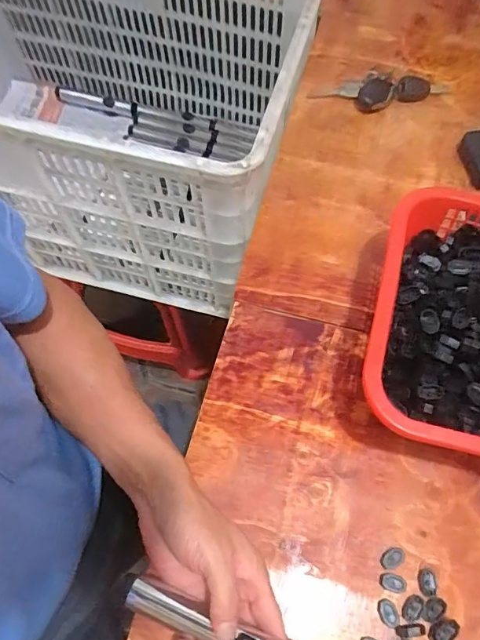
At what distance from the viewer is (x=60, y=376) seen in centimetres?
39.5

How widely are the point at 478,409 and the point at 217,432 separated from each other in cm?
23.3

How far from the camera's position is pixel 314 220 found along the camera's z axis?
1.774 ft

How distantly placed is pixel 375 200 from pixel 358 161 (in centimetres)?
6.2

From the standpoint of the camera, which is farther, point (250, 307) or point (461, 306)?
point (250, 307)

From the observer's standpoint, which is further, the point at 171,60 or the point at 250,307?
the point at 171,60

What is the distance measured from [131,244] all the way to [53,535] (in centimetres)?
39.8

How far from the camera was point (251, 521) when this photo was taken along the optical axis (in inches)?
15.10

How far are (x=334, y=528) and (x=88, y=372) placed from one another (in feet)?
0.83

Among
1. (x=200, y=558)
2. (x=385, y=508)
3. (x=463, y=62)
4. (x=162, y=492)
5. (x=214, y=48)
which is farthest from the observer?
(x=214, y=48)

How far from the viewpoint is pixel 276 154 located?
0.59 meters

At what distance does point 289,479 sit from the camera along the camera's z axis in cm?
40.1

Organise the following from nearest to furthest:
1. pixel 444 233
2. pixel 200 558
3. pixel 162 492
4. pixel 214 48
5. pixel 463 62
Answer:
pixel 200 558, pixel 162 492, pixel 444 233, pixel 463 62, pixel 214 48

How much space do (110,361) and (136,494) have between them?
11.6cm

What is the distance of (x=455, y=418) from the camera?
13.98 inches

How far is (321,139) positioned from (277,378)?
323 millimetres

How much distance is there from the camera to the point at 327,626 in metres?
0.34

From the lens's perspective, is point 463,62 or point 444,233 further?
point 463,62

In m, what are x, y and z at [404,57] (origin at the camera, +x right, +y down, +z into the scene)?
(0.230, -0.356, 0.656)

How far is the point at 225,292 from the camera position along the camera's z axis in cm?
69.9

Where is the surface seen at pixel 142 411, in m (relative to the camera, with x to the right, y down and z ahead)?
(-0.082, 0.080, 0.387)

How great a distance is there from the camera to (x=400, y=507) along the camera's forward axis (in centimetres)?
38.6

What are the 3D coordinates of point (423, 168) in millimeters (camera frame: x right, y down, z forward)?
(227, -183, 566)
